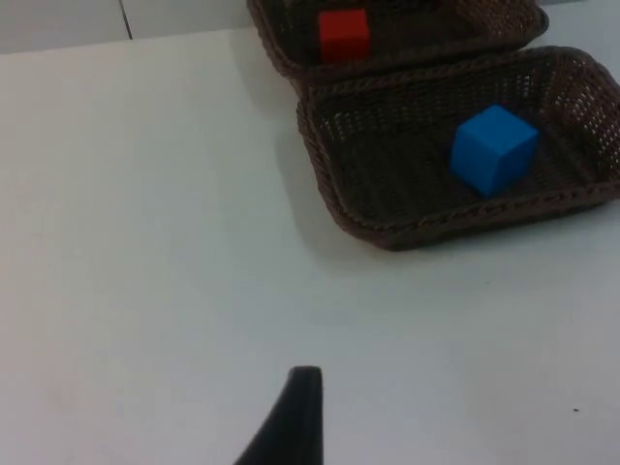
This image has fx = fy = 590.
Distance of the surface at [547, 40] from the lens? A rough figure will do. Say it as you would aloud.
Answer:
Twenty-eight inches.
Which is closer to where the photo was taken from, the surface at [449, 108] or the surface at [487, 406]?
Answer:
The surface at [487, 406].
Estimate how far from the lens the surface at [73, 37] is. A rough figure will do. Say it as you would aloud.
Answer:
Twenty-eight inches.
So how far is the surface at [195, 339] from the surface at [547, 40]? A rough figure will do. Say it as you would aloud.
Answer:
Twenty-two inches.
